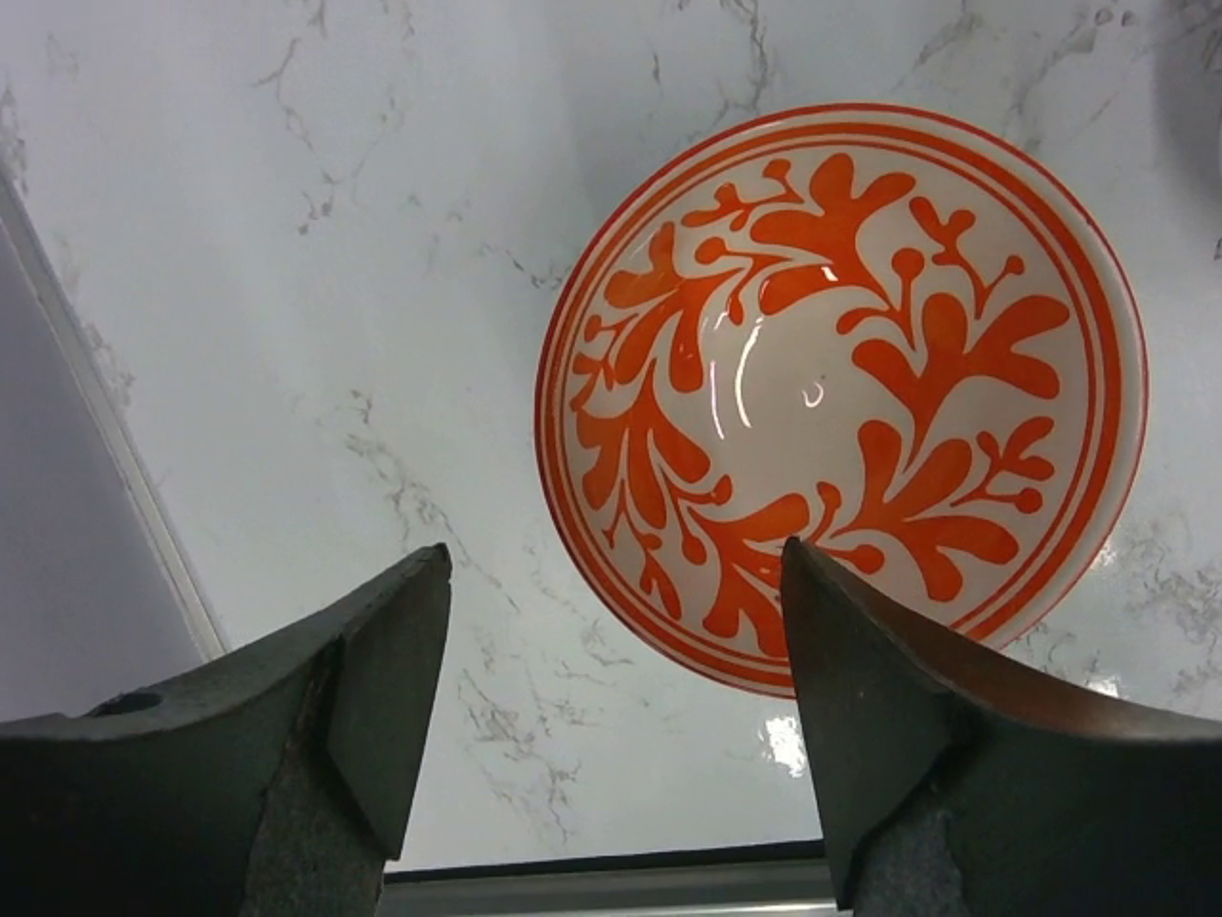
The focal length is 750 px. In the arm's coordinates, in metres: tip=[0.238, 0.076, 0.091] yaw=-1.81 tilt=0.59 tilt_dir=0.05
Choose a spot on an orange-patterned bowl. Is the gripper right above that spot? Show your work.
Orange-patterned bowl: at (850, 333)
Going straight down, the gripper lands at: (628, 523)
Offset right in the image ≈ 0.047 m
Offset up in the image ≈ 0.037 m
Image right, in the arm's axes = (cos(yaw), sin(yaw)) = (cos(-1.81), sin(-1.81)) = (-0.237, -0.972)
Image up, in the arm's axes = (-sin(yaw), cos(yaw)) = (0.972, -0.237)
Move = offset right · image right + offset up · image up = 0.047 · (-0.237, -0.972) + 0.037 · (0.972, -0.237) = (0.025, -0.054) m
Goal = tip + move = (0.238, 0.076) + (0.025, -0.054) = (0.263, 0.022) m
Distance to move = √(0.025² + (-0.054)²) = 0.060 m
Lined up (within 0.02 m)? 0.060 ≥ 0.02, so no
